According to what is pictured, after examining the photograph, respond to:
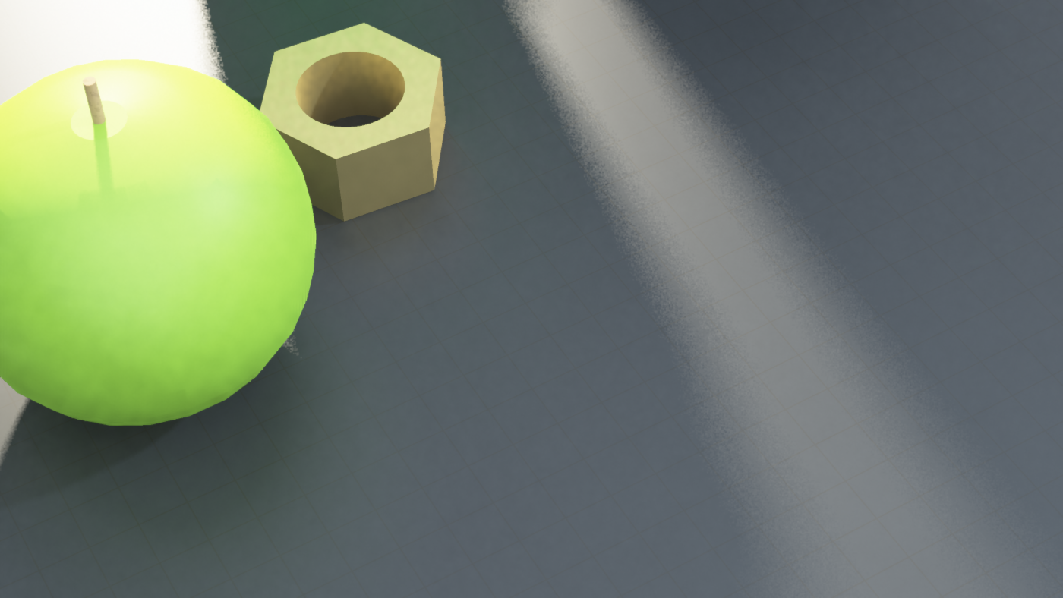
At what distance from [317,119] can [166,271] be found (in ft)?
0.355

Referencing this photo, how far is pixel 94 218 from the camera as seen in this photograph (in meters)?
0.381

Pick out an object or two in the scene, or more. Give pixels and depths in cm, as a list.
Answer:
- nut (354, 88): 48.2 cm

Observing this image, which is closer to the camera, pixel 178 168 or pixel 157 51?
pixel 178 168

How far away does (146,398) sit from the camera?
1.303 ft

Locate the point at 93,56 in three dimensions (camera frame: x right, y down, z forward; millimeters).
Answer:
(-107, -59, 504)

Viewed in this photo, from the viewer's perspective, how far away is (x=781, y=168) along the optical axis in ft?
1.555

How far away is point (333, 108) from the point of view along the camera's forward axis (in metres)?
0.485

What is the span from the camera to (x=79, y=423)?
1.413 ft

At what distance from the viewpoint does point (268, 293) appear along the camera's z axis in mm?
398

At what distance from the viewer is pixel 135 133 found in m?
0.389

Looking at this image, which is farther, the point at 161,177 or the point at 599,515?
the point at 599,515

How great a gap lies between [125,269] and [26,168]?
2.8 cm

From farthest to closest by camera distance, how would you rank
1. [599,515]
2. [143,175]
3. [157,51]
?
1. [157,51]
2. [599,515]
3. [143,175]

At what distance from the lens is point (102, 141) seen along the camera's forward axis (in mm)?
387

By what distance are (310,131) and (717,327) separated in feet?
0.327

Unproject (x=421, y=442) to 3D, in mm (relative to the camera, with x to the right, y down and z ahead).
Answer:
(-23, 30, 425)

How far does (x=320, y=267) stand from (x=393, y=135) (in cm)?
3.3
